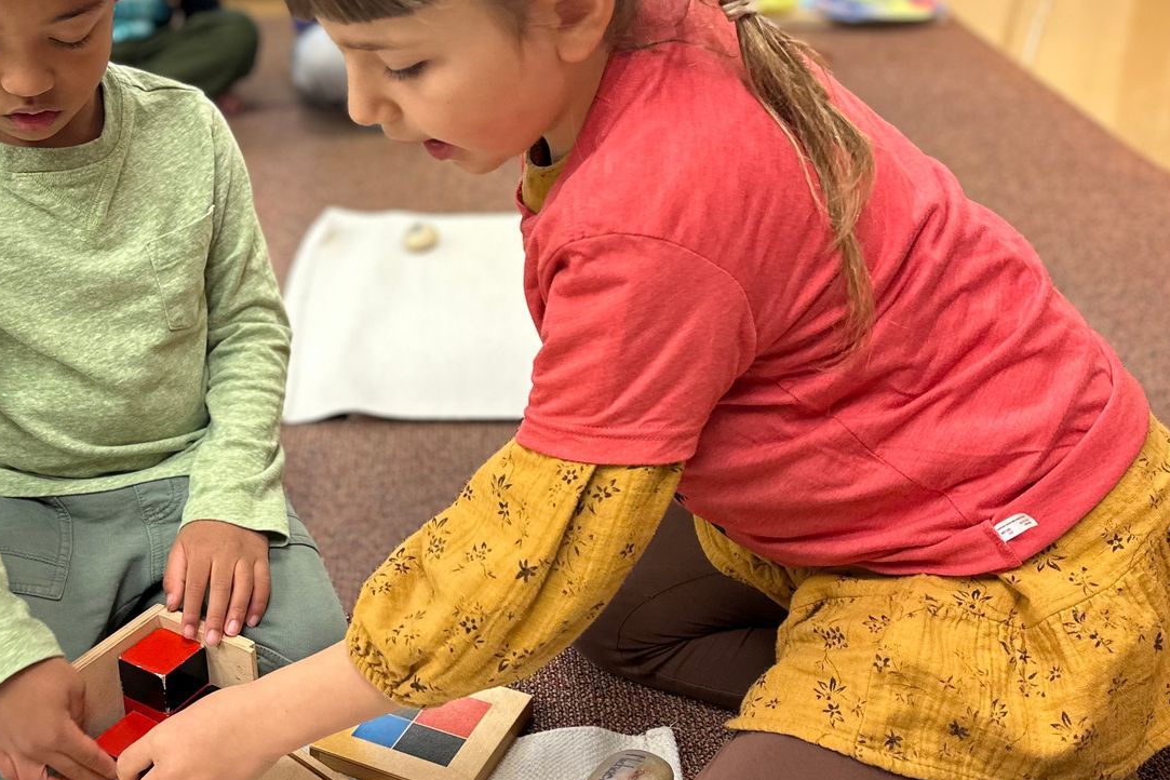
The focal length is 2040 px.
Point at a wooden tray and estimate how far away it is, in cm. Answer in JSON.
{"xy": [434, 772], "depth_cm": 127.0}
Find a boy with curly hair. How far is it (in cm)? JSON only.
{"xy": [42, 252], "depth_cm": 129.8}
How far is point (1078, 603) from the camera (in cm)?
111.5
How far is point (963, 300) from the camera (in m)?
1.130
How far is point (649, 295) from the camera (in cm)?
102.5
